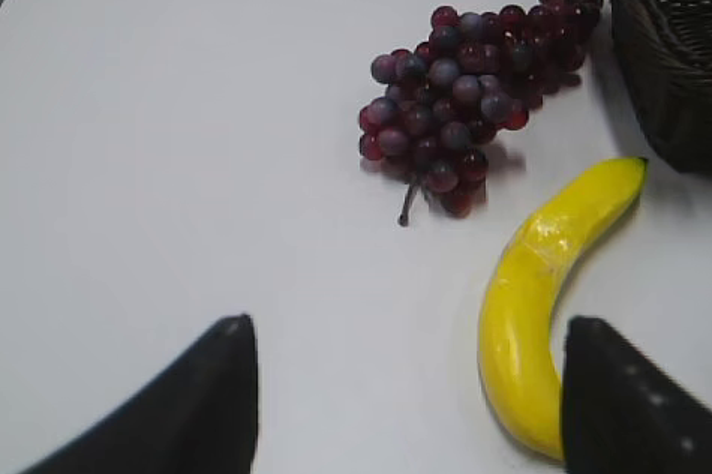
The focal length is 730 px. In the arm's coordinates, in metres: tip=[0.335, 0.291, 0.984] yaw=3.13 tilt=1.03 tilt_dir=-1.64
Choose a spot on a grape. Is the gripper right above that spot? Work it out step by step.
Grape: pixel (444, 71)
Where the gripper would land: below the image
Offset right in the image ≈ 0.043 m
Offset up in the image ≈ 0.272 m
Image right, in the arm's axes = (cos(yaw), sin(yaw)) = (cos(3.13), sin(3.13)) = (-1.000, 0.012)
Image up, in the arm's axes = (-sin(yaw), cos(yaw)) = (-0.012, -1.000)
Move = offset right · image right + offset up · image up = 0.043 · (-1.000, 0.012) + 0.272 · (-0.012, -1.000) = (-0.046, -0.271) m
Goal = tip + move = (0.335, 0.291) + (-0.046, -0.271) = (0.289, 0.020) m
Length of the move = √((-0.046)² + (-0.271)²) = 0.275 m
Lined up (within 0.02 m)? 0.275 ≥ 0.02, so no
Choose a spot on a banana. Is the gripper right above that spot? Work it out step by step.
Banana: pixel (517, 371)
Where the gripper would land: below the image
Offset right in the image ≈ 0.074 m
Offset up in the image ≈ 0.093 m
Image right, in the arm's axes = (cos(yaw), sin(yaw)) = (cos(3.13), sin(3.13)) = (-1.000, 0.012)
Image up, in the arm's axes = (-sin(yaw), cos(yaw)) = (-0.012, -1.000)
Move = offset right · image right + offset up · image up = 0.074 · (-1.000, 0.012) + 0.093 · (-0.012, -1.000) = (-0.075, -0.092) m
Goal = tip + move = (0.335, 0.291) + (-0.075, -0.092) = (0.260, 0.199) m
Length of the move = √((-0.075)² + (-0.092)²) = 0.119 m
Lined up (within 0.02 m)? 0.119 ≥ 0.02, so no
